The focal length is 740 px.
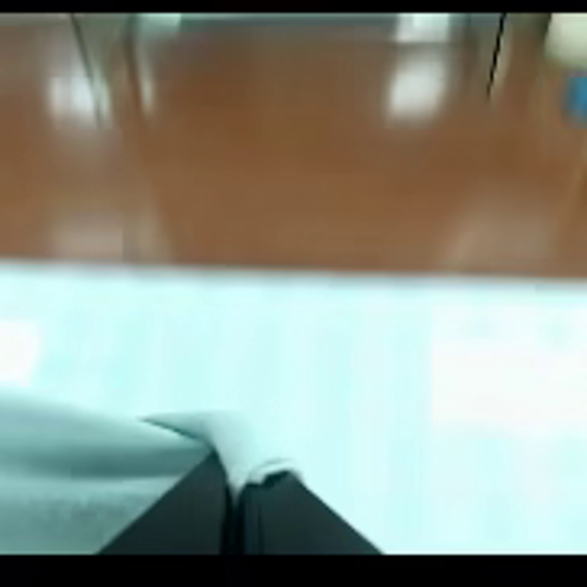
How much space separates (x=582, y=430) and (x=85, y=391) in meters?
0.515

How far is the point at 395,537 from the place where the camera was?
2.229ft

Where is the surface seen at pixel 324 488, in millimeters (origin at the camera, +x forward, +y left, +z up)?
(713, -30, -189)

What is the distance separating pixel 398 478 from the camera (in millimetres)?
721

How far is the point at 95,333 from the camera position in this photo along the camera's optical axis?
33.28 inches

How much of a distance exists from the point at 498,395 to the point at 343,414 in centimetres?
16.4

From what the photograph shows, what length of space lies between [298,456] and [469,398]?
7.58 inches

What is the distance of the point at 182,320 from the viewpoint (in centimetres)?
86.0

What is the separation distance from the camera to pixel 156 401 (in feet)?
2.559

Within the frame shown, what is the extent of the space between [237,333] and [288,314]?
0.218ft

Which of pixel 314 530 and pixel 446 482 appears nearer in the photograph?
pixel 314 530

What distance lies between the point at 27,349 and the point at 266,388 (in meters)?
0.281

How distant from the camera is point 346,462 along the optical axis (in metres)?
0.732

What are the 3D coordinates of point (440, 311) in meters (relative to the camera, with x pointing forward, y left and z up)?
(0.875, -0.169, -0.021)

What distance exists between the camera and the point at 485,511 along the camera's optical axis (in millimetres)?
698

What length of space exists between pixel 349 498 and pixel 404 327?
229mm

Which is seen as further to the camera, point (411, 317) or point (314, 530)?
point (411, 317)

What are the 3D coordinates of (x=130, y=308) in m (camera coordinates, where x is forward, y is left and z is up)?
(0.874, 0.195, -0.017)

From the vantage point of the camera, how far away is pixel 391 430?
758 millimetres

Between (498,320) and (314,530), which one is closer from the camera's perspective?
(314,530)

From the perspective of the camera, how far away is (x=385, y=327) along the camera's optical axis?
0.855 m
